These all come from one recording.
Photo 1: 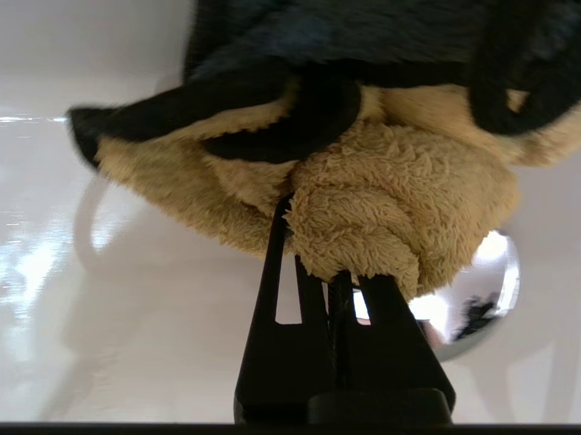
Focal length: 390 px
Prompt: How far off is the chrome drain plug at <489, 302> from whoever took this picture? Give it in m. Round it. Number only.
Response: 0.18

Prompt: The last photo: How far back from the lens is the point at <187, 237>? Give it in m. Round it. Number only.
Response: 0.17

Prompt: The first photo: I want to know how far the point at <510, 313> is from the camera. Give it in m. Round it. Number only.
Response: 0.18

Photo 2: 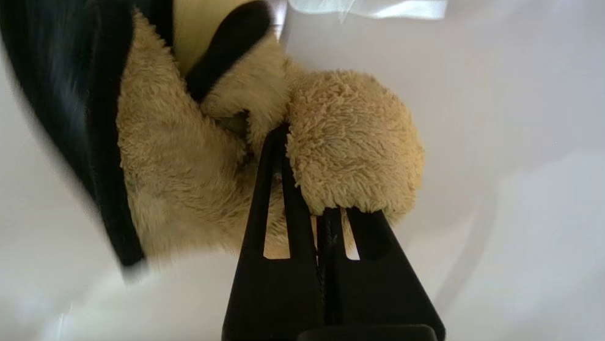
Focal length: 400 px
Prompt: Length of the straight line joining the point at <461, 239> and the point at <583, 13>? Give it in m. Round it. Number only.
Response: 0.12

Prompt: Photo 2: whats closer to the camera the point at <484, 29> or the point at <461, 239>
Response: point at <484, 29>

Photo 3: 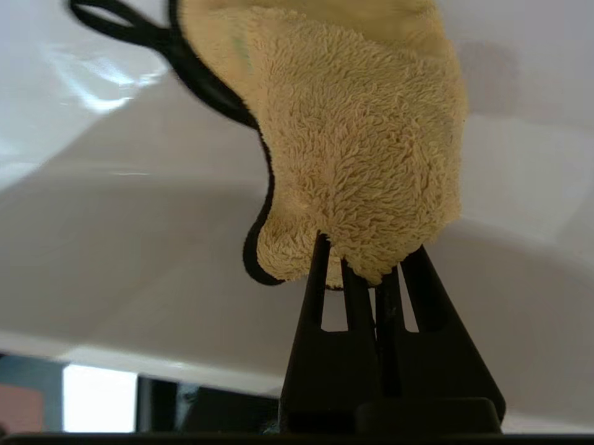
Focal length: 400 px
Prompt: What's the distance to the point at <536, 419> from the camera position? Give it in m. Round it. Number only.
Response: 0.16

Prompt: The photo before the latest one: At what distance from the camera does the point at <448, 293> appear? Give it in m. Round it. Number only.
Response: 0.22

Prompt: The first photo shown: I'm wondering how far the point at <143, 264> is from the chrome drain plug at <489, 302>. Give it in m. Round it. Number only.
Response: 0.16

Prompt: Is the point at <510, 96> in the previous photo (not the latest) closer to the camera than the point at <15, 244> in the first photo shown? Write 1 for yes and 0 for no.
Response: 0

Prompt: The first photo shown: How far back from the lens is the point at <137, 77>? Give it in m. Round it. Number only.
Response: 0.16

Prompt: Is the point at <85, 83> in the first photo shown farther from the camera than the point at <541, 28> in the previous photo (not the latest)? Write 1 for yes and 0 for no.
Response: 0

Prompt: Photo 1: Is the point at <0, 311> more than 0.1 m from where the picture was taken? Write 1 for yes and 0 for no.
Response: 1

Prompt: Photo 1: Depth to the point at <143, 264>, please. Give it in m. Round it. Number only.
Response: 0.18

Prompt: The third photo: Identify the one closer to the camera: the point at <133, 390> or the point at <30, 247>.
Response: point at <30, 247>

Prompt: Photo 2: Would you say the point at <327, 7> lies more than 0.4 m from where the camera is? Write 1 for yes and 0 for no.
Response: 0

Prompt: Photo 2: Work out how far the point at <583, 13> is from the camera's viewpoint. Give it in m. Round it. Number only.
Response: 0.19

